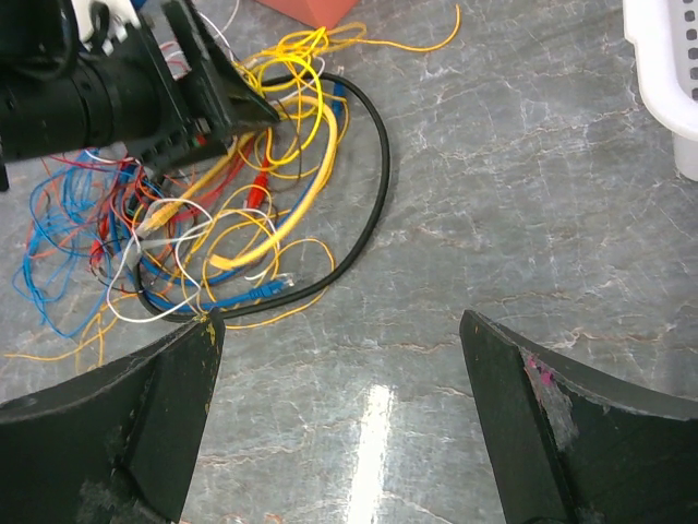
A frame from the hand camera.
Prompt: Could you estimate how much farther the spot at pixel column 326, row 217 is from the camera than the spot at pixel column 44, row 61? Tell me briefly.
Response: Just about 0.127 meters.

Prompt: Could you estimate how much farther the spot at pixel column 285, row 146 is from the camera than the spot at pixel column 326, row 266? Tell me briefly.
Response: Just about 0.064 meters.

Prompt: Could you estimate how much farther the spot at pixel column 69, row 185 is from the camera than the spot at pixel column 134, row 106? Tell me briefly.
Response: Just about 0.249 meters.

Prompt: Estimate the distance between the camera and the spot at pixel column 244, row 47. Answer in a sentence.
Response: The spot at pixel column 244, row 47 sits about 0.487 meters away.

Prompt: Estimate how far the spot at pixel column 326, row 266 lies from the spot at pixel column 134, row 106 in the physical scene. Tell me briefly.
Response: I'd say 0.174 meters.

